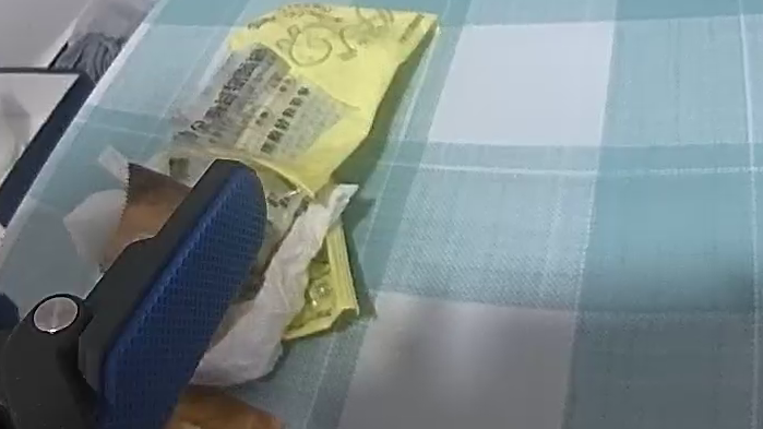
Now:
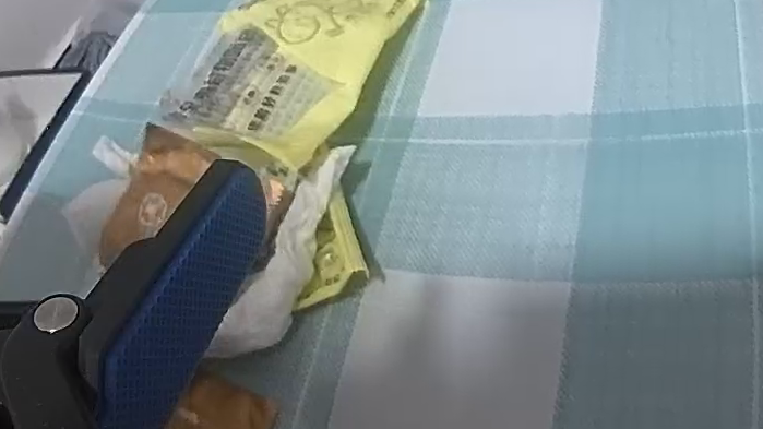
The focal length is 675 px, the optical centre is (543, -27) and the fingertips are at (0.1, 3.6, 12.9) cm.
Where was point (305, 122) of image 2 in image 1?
[319, 145]
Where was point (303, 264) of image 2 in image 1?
[293, 297]
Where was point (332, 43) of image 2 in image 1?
[344, 66]
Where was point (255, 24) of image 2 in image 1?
[266, 44]
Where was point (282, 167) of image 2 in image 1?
[296, 190]
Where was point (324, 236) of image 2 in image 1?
[319, 269]
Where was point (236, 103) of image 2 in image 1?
[248, 124]
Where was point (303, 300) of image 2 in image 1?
[294, 331]
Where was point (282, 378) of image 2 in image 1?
[288, 397]
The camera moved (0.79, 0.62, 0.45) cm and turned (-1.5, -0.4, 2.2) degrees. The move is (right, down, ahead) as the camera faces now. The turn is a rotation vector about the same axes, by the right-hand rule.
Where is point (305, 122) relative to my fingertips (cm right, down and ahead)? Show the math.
In image 1: (319, 145)
Lens distortion: significant, but it mostly cancels in the depth
Corrected for the turn = (319, 145) rotated by (1.5, 0.4, -2.2) degrees = (332, 134)
Shift in x = 332 − 305 = 27 px
Pixels from centre = 332 − 543 = -211 px
Depth = (focal length × move right − pixels from centre × move ahead) ÷ shift = (675 × 0.79 − (-211) × 0.45) ÷ 27 = (533.25 − (-94.95)) ÷ 27 = 628.2 ÷ 27 = 23.3 cm
Right of the camera ≈ -8.8 cm
Down from the camera ≈ 5.5 cm
Offset = (right, down, depth) − fingertips = (-8.8, 5.5, 23.3) − (0.1, 3.6, 12.9) = (-8.9, 1.9, 10.4) cm
Between the fingers? no
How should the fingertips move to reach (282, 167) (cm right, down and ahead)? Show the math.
In image 1: (296, 190)
Lens distortion: significant, but it mostly cancels in the depth
Corrected for the turn = (296, 190) rotated by (1.5, 0.4, -2.2) degrees = (311, 179)
Shift in x = 311 − 282 = 29 px
Pixels from centre = 311 − 543 = -232 px
Depth = (focal length × move right − pixels from centre × move ahead) ÷ shift = (675 × 0.79 − (-232) × 0.45) ÷ 29 = (533.25 − (-104.4)) ÷ 29 = 637.65 ÷ 29 = 22.0 cm
Right of the camera ≈ -9.3 cm
Down from the camera ≈ 6.9 cm
Offset = (right, down, depth) − fingertips = (-9.3, 6.9, 22.0) − (0.1, 3.6, 12.9) = (-9.4, 3.3, 9.1) cm
Between the fingers? no
